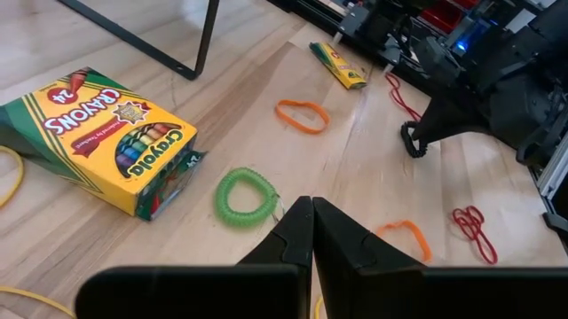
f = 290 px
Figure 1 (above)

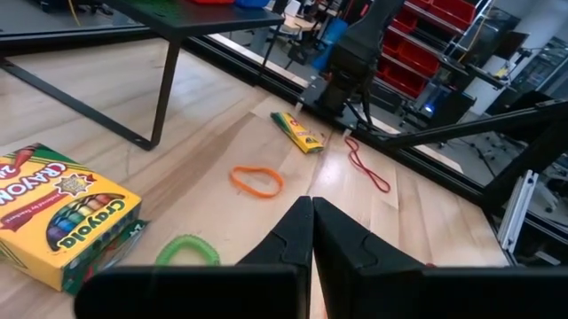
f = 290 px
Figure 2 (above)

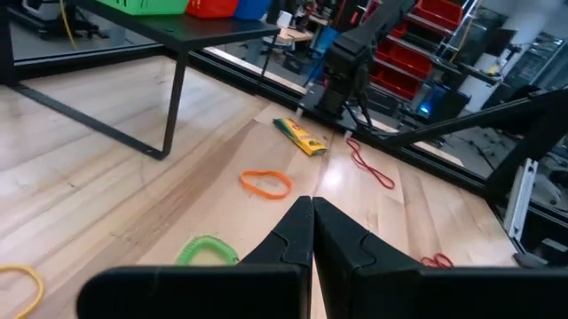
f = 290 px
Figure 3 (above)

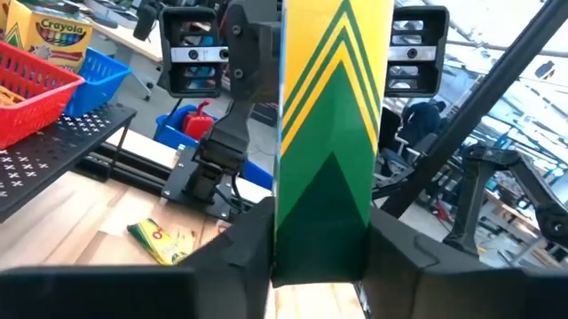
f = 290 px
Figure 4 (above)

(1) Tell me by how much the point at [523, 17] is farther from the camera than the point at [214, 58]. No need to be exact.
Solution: 333 cm
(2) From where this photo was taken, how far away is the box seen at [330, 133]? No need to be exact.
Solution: 8 cm
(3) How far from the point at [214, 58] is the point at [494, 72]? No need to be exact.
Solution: 51 cm
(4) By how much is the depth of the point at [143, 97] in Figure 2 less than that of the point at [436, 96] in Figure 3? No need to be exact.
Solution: 326 cm
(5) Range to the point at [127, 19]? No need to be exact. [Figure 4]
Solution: 161 cm
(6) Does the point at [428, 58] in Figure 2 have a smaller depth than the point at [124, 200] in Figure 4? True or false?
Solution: false
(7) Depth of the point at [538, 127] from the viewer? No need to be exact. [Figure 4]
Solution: 380 cm
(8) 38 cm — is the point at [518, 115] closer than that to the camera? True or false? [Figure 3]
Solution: false
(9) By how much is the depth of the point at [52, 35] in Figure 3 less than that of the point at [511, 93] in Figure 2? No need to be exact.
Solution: 110 cm
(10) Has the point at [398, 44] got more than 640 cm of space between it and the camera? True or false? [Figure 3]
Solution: false
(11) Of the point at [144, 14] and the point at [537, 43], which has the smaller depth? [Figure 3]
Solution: the point at [144, 14]
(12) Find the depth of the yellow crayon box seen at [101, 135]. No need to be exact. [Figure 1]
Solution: 18 cm
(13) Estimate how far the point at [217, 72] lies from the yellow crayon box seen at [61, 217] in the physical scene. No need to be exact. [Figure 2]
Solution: 42 cm
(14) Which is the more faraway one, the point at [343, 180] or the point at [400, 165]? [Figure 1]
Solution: the point at [400, 165]
